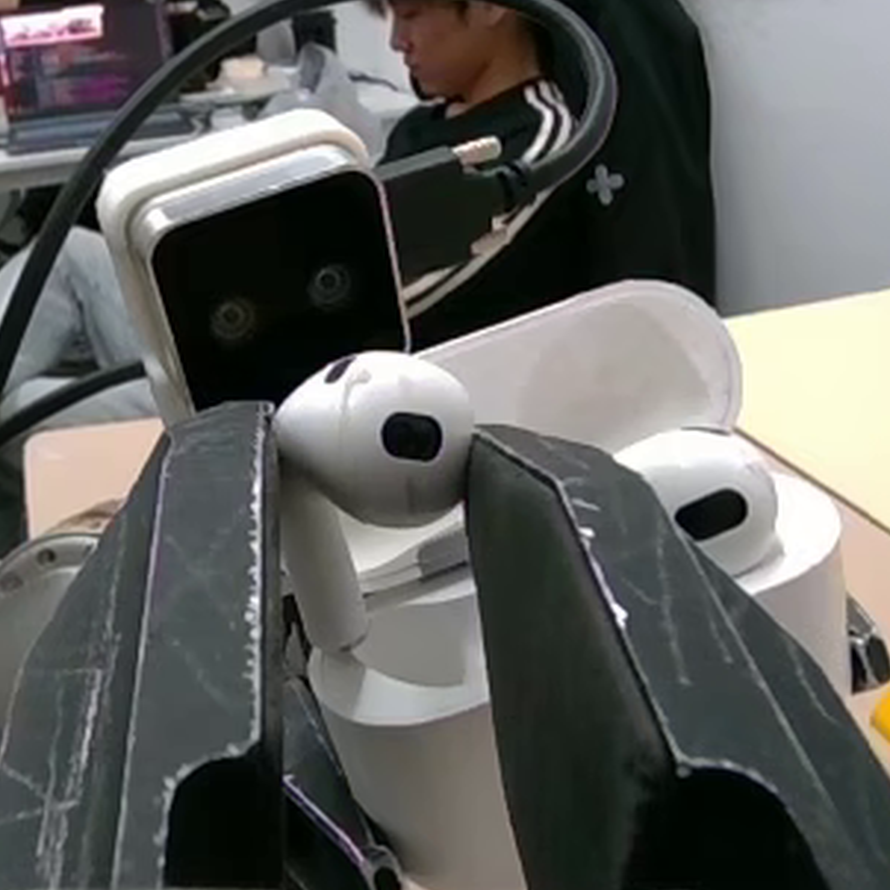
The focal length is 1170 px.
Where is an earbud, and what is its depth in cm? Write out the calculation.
Location: (705, 475)
Opposite edges: (663, 434), (775, 547)
Apparent size = sqrt((775 - 663)^2 + (547 - 434)^2) = 159 px
Real size: about 1.8 cm
Depth = focal length * real size / apparent size = 1170 * 1.8 / 159 = 13.2 cm
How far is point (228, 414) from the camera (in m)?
0.092
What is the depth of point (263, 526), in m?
0.074
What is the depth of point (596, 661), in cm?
6.7
